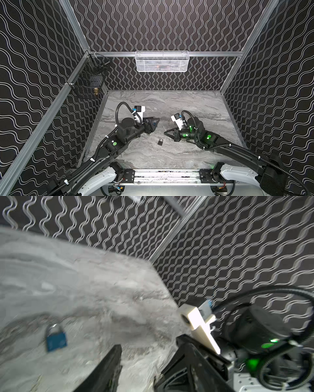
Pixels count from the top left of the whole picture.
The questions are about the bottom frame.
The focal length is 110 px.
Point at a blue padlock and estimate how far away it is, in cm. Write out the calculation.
Position in the image: (56, 340)
Opposite edges: (51, 324), (57, 349)
Apparent size = √((57 − 51)² + (349 − 324)²) = 26 px
Physical size ≈ 6.5 cm
Depth = focal length × physical size ÷ apparent size = 110 × 6.5 ÷ 26 = 27.5 cm
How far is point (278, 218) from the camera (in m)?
0.47
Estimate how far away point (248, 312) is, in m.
0.19
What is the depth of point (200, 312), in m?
0.17
